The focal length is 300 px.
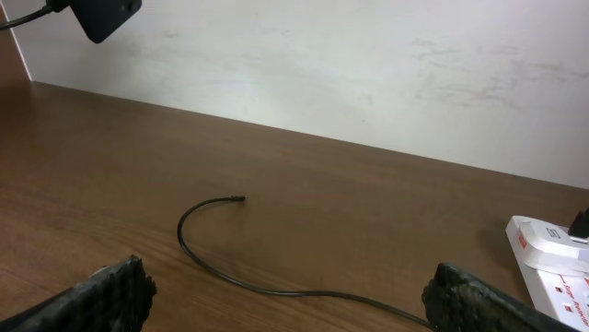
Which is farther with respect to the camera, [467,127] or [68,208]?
[467,127]

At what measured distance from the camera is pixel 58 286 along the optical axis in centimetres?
28.4

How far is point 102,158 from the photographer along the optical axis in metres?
0.51

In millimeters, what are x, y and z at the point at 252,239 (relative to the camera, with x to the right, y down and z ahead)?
(-47, 89, 360)

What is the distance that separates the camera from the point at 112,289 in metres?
0.08

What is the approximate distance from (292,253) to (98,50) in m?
0.75

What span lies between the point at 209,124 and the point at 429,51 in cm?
46.8

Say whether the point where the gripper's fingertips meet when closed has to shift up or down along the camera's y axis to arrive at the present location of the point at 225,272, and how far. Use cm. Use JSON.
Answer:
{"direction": "down", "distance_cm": 7.8}

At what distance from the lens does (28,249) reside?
32.2 cm

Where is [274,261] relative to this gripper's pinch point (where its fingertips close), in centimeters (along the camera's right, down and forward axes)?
(-1.9, 7.2, 23.6)

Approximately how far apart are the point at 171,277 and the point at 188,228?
76 millimetres

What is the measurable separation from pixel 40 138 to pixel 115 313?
650 mm

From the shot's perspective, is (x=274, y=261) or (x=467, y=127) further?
(x=467, y=127)

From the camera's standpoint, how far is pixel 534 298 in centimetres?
30.0

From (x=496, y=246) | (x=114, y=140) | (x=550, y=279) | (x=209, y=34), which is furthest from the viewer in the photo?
(x=209, y=34)

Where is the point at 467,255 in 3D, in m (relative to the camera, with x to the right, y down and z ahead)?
(0.212, 0.109, 0.357)

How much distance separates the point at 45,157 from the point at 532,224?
71.1 cm

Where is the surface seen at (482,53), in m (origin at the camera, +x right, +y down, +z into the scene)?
(0.317, -0.186, 0.492)

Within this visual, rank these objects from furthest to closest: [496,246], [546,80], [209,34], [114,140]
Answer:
[209,34], [114,140], [546,80], [496,246]

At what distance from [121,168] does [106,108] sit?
13.12 inches

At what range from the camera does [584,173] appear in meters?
0.52

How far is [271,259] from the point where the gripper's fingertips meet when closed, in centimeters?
24.9

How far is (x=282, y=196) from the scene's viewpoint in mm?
444

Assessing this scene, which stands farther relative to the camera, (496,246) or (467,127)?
(467,127)

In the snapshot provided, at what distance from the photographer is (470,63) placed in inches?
19.85

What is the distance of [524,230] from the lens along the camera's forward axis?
0.33 m

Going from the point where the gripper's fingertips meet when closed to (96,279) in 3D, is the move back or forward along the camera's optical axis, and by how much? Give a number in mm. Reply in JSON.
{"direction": "back", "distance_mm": 18}
